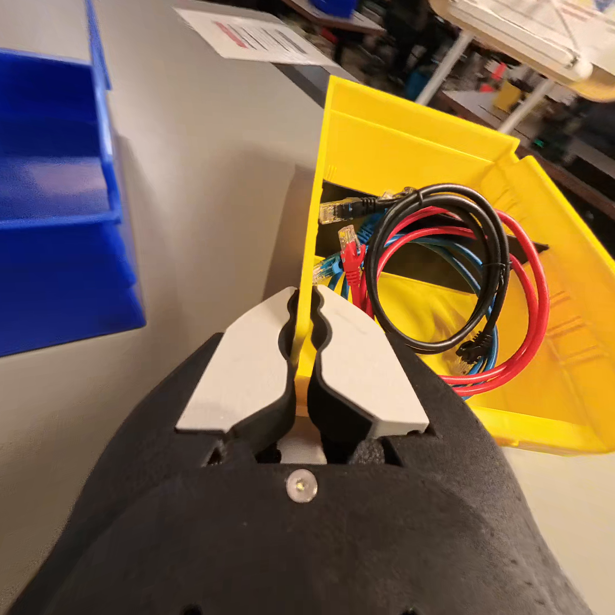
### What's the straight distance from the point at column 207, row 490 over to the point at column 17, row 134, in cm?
approximately 37.2 cm

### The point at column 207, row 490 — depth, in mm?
approximately 49 mm

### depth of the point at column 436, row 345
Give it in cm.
approximately 17.0 cm

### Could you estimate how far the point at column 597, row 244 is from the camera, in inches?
approximately 7.4 in

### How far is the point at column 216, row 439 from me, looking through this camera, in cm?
approximately 6.2 cm

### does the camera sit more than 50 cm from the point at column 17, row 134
nope

